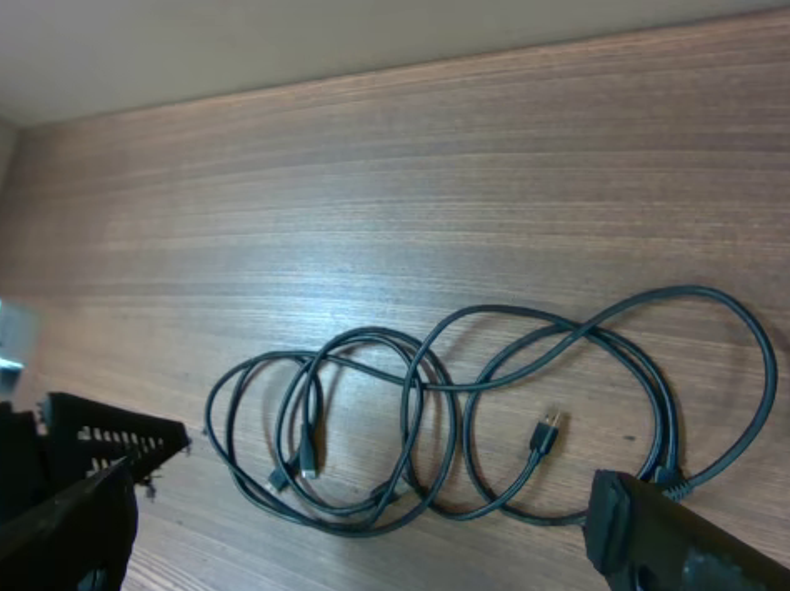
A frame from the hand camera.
The axial distance from the jaws to the small plug at x=547, y=430 is 224mm.
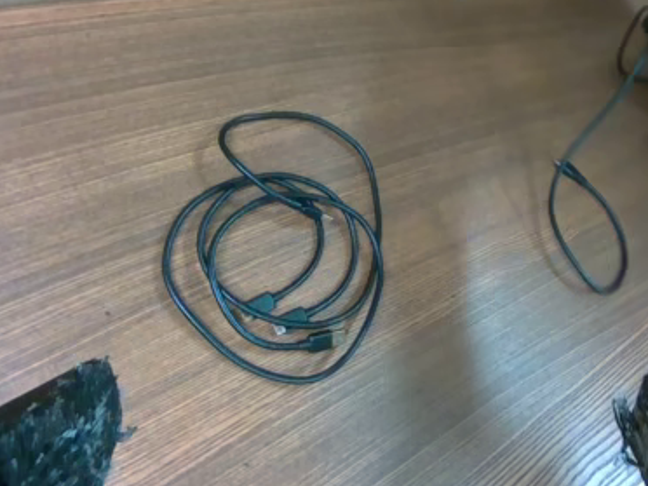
The axial distance from the jaws to the small plug at x=323, y=340 is 274mm.
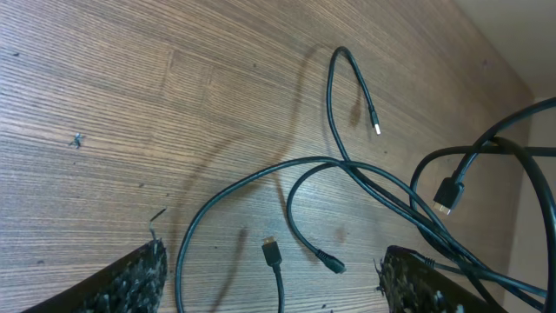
The axial distance from the jaws to the small plug at x=333, y=263 is 170mm.
